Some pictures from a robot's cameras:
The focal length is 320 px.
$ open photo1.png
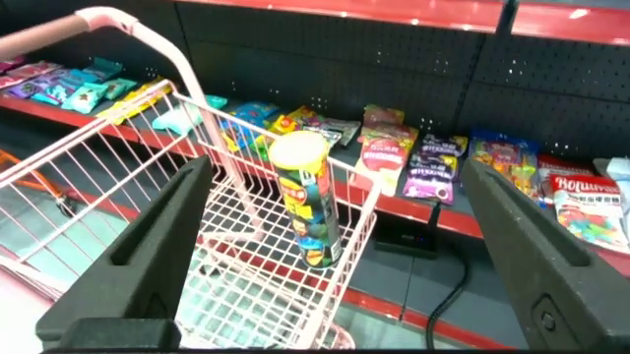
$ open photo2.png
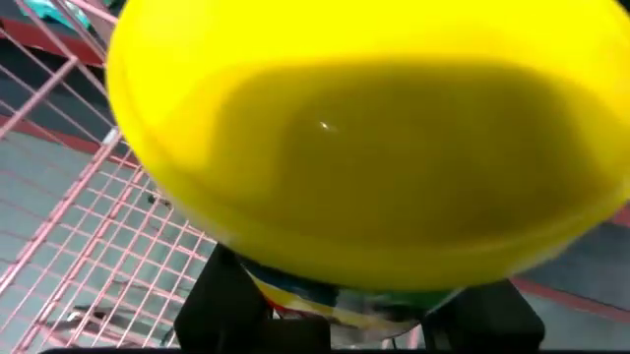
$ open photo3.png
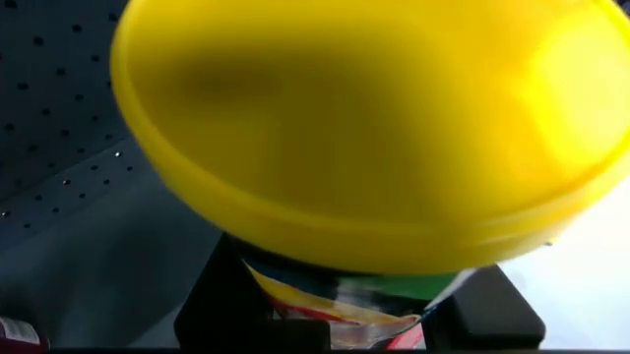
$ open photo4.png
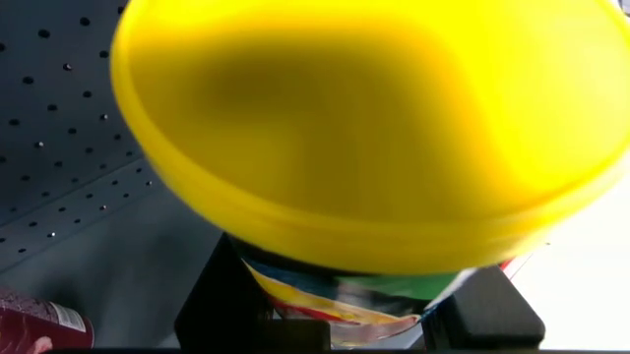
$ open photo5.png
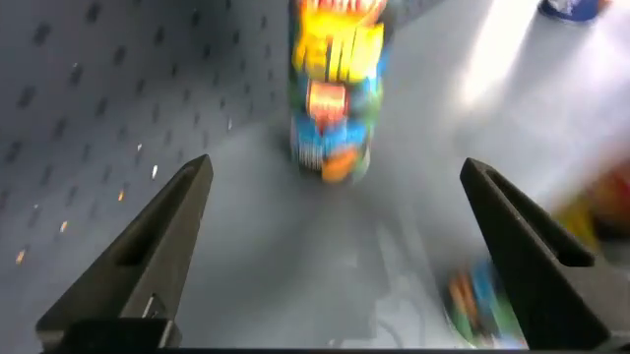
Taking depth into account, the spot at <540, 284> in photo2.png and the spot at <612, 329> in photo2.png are twenty-six centimetres apart.
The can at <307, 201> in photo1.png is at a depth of forty centimetres.
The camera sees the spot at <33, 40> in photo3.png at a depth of twenty-three centimetres.
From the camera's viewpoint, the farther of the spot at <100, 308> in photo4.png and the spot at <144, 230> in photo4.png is the spot at <144, 230> in photo4.png.
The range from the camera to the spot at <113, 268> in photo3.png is twenty-nine centimetres.
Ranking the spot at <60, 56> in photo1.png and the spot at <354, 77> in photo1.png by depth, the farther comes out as the spot at <60, 56> in photo1.png.
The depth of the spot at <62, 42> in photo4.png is twenty-three centimetres.
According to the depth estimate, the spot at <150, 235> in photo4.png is thirty-three centimetres from the camera.
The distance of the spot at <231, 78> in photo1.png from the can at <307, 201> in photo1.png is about seventy-seven centimetres.
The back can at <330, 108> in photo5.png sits nineteen centimetres from the camera.
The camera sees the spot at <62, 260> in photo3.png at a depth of twenty-nine centimetres.
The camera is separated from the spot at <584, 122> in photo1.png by seventy-six centimetres.
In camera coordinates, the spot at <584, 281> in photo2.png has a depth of eighty-nine centimetres.
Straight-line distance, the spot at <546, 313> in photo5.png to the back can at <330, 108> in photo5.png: fifteen centimetres.
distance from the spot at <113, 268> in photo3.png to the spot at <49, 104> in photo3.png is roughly fifteen centimetres
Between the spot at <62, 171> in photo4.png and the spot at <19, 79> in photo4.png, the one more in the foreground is the spot at <19, 79> in photo4.png.
